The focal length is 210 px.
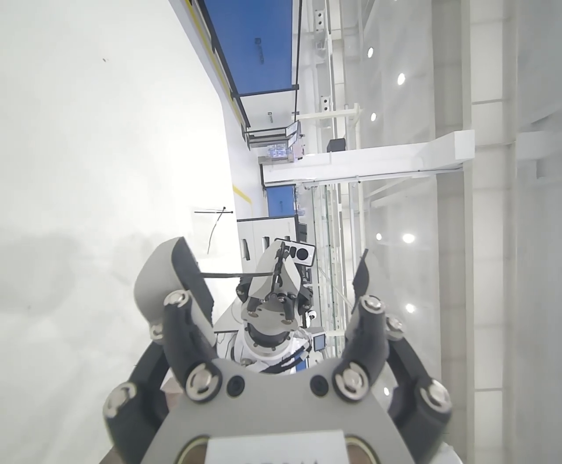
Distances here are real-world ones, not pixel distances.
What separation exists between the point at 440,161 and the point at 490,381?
2.429 meters

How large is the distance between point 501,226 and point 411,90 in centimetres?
215.2

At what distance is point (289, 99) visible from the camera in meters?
2.953

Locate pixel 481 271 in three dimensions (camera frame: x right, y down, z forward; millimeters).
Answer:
(2079, 271, 1948)

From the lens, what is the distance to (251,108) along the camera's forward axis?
3.092 m

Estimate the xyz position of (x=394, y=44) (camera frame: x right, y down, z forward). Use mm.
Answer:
(1821, -3004, 2878)

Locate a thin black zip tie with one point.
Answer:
[228,275]

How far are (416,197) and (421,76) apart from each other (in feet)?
5.134

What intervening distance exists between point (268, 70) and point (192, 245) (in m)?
2.856

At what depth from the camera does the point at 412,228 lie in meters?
3.025

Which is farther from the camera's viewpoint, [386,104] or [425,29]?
[386,104]

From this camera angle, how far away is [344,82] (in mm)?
3942

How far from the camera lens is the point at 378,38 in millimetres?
3203

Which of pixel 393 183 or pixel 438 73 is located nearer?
pixel 438 73

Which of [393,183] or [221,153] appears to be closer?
[221,153]

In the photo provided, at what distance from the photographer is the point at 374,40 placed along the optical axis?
10.808ft

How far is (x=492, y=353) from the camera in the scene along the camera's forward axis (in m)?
1.978

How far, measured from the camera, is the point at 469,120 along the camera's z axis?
6.282 ft
